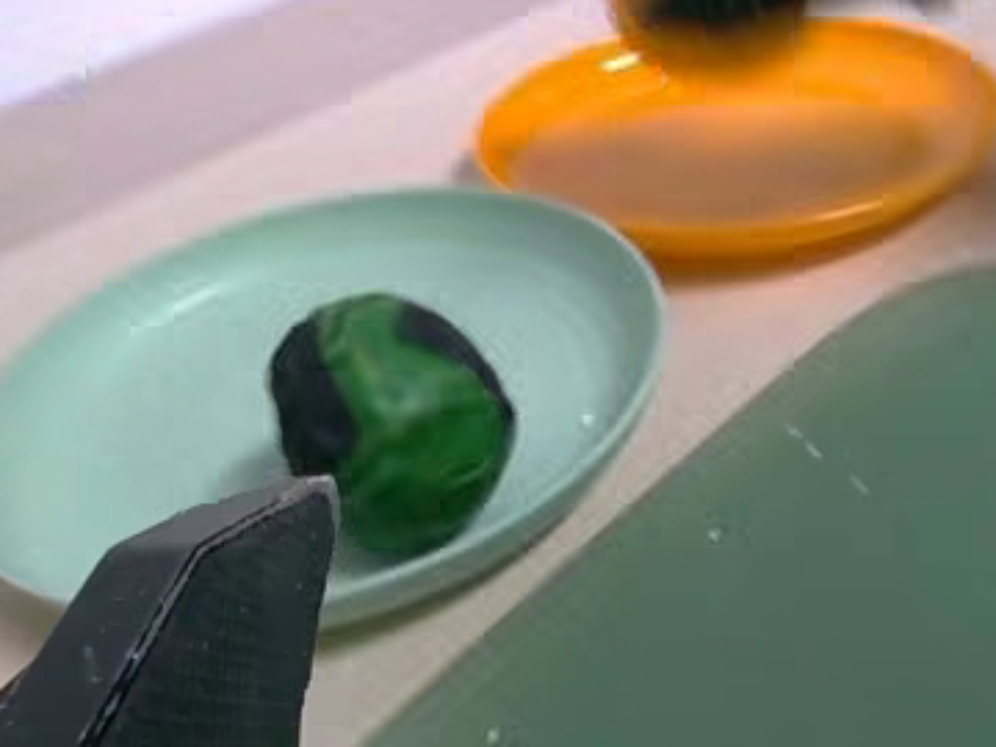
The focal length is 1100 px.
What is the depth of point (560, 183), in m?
0.412
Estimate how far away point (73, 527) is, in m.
0.280
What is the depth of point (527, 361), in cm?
31.8
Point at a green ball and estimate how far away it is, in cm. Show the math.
Position in the image: (391, 408)
Edge pixels: (305, 319), (474, 513)
Span in the image = √((474 − 305)² + (513 − 319)²) = 257 px
Real span ≈ 6.0 cm
Distance from the camera = focal length × real span / span in the image = 1100 × 6.0 / 257 = 25.7 cm
